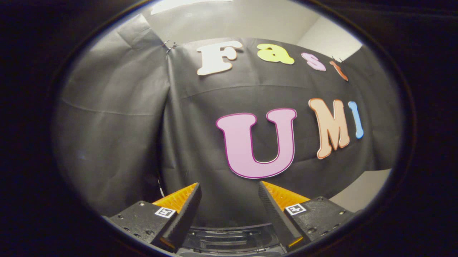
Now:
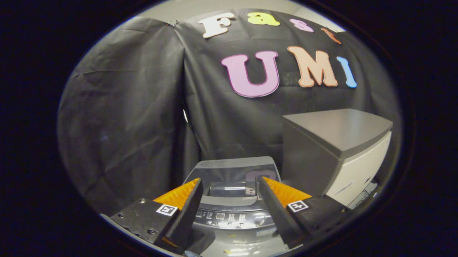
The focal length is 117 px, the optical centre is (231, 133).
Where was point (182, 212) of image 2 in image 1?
on the gripper
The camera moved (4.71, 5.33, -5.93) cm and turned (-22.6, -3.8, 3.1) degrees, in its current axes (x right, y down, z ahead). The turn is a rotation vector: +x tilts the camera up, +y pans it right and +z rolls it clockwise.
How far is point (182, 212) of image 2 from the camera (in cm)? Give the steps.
In image 1: it moves with the camera, so can't triangulate
Depth by eye ≈ 6.9 cm
